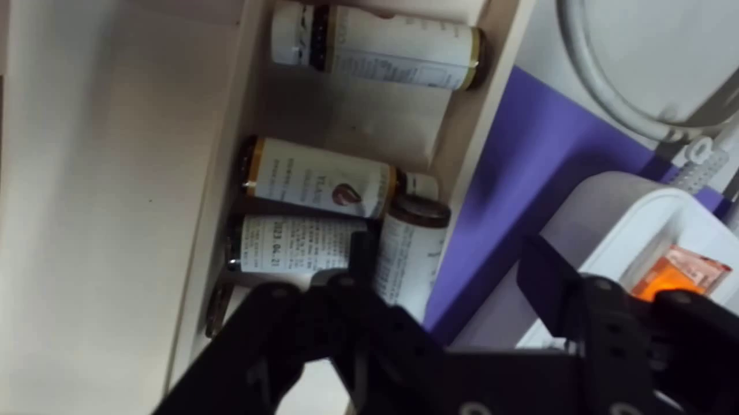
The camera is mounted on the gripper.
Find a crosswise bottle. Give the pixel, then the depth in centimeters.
(411, 255), 16.0 centimetres
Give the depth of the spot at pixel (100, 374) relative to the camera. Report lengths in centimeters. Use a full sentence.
Seen from the camera, the spot at pixel (100, 374) lies at a depth of 19.4 centimetres.
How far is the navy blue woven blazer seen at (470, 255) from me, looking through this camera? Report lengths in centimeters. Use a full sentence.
This photo doesn't show any navy blue woven blazer.
